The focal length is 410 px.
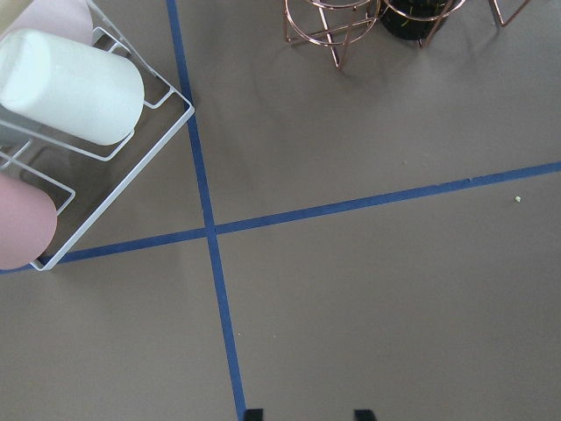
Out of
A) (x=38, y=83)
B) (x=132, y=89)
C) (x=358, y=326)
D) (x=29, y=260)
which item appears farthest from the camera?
(x=358, y=326)

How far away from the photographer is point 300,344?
406 millimetres

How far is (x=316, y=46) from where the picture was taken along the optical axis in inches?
16.80

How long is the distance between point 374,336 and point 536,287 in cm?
16.8

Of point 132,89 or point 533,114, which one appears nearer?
point 132,89

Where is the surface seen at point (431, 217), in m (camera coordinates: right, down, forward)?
(0.152, 0.005, 0.411)

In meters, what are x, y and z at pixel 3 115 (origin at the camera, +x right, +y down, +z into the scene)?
(-0.208, -0.073, 0.305)

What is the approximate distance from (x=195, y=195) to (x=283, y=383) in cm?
20.9

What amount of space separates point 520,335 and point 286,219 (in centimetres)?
25.7

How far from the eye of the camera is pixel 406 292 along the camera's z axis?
1.333 ft

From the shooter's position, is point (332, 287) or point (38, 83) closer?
point (38, 83)

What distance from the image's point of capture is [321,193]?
416 millimetres

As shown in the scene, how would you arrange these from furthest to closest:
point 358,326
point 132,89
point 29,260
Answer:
point 358,326 → point 29,260 → point 132,89

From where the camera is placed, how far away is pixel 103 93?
1.004 feet

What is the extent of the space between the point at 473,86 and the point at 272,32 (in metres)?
0.216

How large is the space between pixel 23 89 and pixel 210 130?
0.596 ft

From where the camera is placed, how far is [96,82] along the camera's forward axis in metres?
0.300

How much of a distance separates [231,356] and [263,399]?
5.2cm

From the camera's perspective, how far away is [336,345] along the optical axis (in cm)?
40.5

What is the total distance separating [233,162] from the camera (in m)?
0.421

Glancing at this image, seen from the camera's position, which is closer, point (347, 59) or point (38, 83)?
point (38, 83)

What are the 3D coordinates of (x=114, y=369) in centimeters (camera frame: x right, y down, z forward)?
(-16.7, 15.8, 40.9)

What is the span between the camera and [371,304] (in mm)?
407
